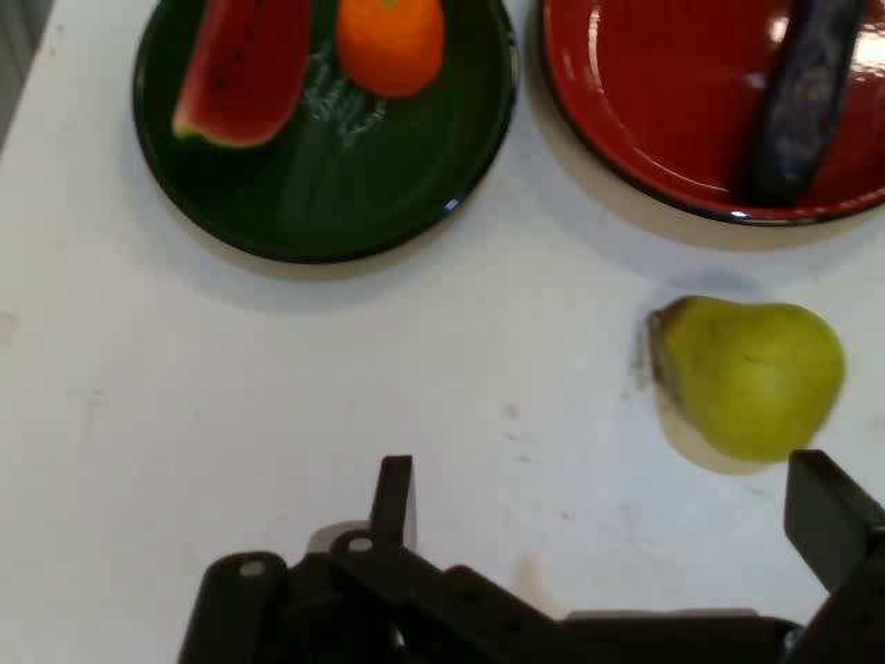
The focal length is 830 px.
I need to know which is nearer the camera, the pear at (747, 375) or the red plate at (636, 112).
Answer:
The pear.
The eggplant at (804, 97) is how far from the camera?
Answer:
44.1 cm.
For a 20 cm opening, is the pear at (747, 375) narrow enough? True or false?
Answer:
True.
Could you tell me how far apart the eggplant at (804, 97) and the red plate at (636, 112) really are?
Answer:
8.8 cm.
